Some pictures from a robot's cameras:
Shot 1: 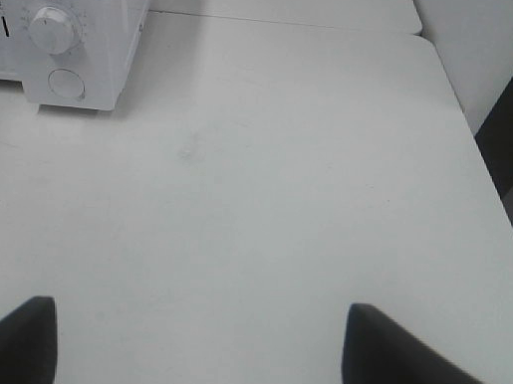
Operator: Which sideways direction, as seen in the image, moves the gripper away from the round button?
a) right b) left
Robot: a)
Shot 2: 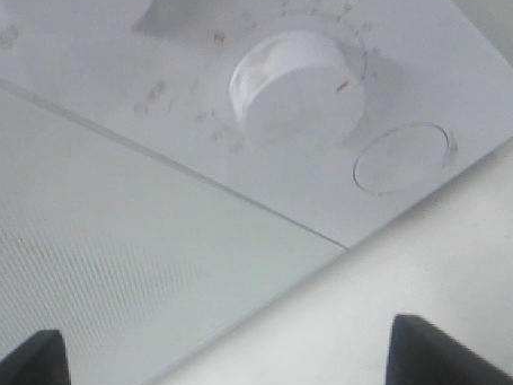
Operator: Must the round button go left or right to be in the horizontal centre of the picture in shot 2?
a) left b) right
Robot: a)
